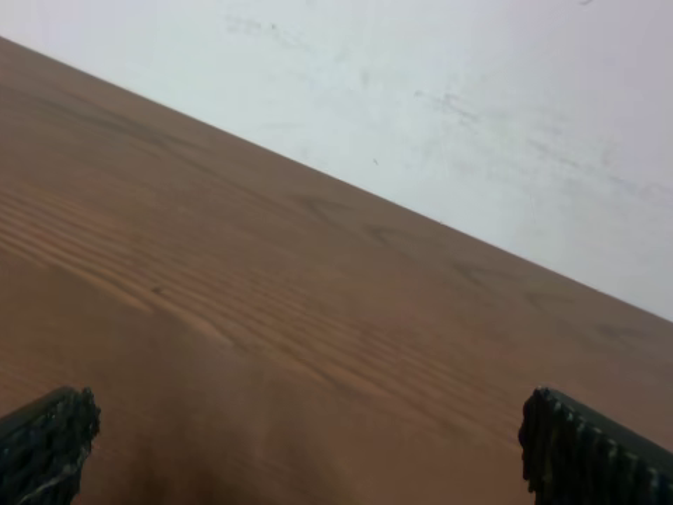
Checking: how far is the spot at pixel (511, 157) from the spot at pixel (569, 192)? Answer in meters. A straight line from the spot at pixel (511, 157) to the spot at pixel (569, 192) would be 0.087 m long.
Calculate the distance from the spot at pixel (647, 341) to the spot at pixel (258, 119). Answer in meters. The vector from the spot at pixel (647, 341) to the spot at pixel (258, 119) has a length of 0.551 m.
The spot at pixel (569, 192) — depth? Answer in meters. The depth of the spot at pixel (569, 192) is 0.573 m.
